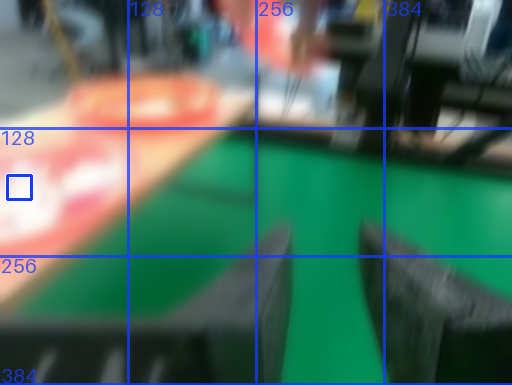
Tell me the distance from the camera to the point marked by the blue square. Its depth is about 26.4 cm.
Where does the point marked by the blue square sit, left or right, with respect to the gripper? Left.
